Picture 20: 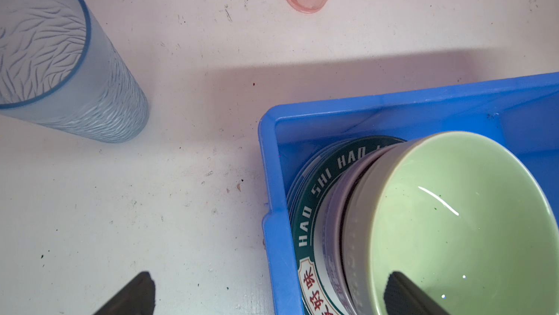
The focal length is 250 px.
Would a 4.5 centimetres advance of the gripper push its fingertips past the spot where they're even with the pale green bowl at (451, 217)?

no

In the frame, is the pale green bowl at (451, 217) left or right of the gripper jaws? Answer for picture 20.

right

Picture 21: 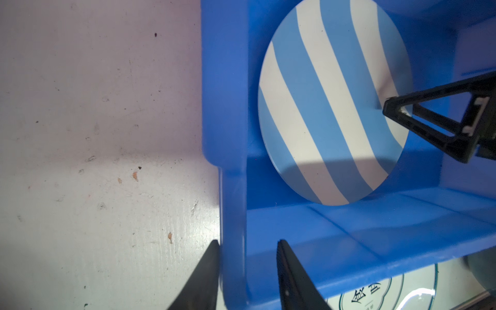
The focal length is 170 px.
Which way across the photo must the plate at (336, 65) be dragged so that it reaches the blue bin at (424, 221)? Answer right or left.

right

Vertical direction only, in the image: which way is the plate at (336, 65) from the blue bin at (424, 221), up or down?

up

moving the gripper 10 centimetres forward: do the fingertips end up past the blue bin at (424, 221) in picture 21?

yes

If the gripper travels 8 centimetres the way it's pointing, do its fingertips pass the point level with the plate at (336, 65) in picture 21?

no

